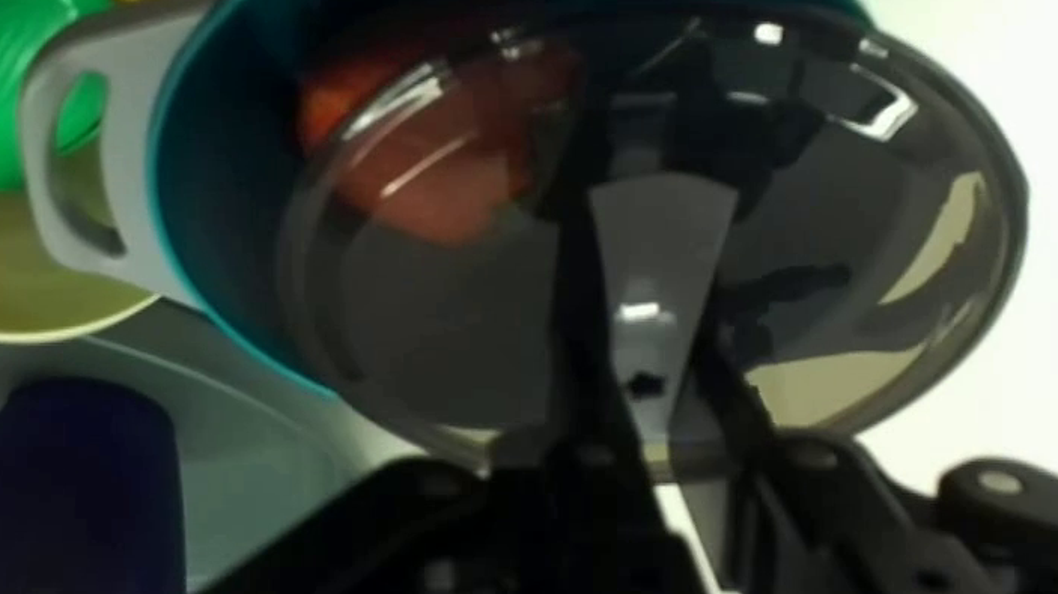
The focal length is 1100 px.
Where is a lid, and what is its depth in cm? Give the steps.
Location: (674, 151)
Endpoints: (282, 239), (1022, 239)
Apparent span = 1022 - 282 = 740 px
True span: about 10.7 cm
Depth = focal length * true span / apparent span = 1100 * 10.7 / 740 = 15.9 cm
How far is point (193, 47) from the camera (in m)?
0.145
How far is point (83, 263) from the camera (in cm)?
17.5
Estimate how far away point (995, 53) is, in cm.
24.4
